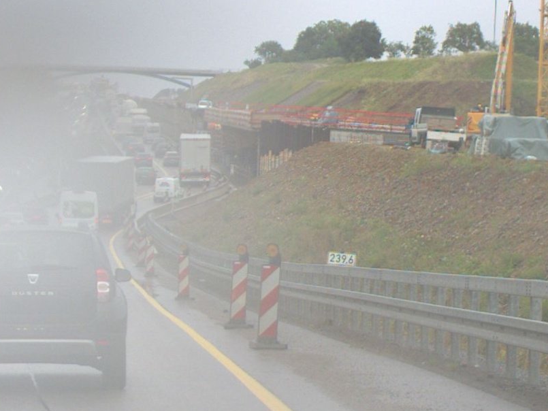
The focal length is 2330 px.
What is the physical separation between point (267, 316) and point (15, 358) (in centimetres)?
1912

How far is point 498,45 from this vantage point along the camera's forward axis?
9.43 m

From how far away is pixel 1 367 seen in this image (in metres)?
21.8

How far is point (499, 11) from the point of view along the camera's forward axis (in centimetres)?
935

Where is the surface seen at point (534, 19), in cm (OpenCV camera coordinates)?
(102, -72, 927)

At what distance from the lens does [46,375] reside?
71.2ft

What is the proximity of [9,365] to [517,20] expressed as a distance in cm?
1313

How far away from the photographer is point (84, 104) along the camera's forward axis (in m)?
21.8

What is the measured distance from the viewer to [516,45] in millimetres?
9379

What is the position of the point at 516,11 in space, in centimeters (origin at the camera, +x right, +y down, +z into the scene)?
(96, -76, 936)

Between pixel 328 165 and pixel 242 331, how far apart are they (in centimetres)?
860

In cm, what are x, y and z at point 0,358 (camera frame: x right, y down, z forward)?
(-257, 143, 2183)

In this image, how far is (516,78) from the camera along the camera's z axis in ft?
30.7

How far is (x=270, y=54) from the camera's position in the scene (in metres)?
41.3

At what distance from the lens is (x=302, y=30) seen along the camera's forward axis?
33.1 metres
